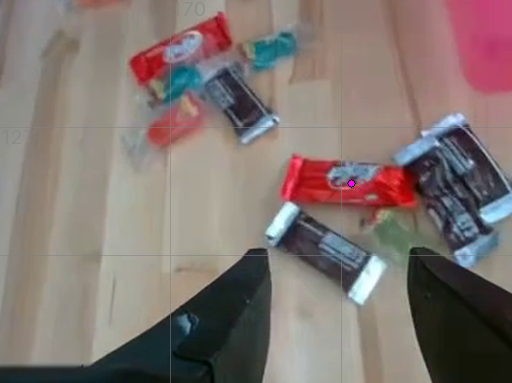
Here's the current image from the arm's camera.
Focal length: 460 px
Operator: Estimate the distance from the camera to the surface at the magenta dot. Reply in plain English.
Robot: That's 302 mm.
